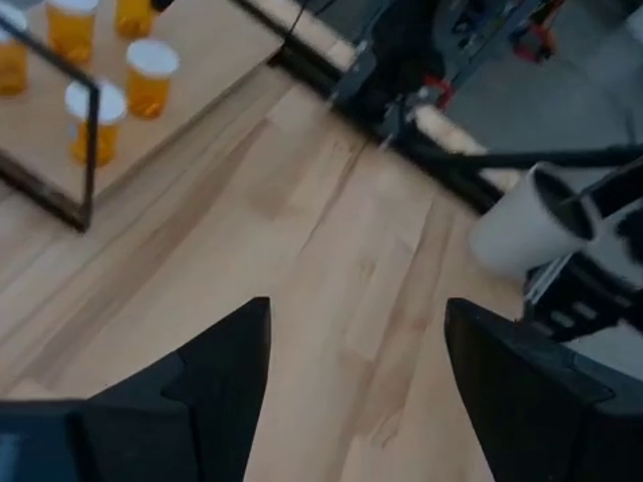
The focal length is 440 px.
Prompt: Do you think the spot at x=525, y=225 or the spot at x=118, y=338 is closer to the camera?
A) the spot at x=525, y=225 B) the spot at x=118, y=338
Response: B

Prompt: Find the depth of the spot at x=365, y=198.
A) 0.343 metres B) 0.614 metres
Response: B

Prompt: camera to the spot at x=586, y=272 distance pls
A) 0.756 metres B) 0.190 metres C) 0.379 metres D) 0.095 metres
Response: A

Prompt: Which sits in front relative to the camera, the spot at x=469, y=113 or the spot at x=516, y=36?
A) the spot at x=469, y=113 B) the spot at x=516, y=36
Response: A

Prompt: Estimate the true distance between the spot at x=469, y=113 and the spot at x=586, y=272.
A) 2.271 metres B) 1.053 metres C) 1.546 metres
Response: A

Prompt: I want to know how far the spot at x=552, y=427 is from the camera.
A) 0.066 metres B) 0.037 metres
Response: A

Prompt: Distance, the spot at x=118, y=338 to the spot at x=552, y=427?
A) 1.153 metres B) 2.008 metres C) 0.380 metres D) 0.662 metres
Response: C

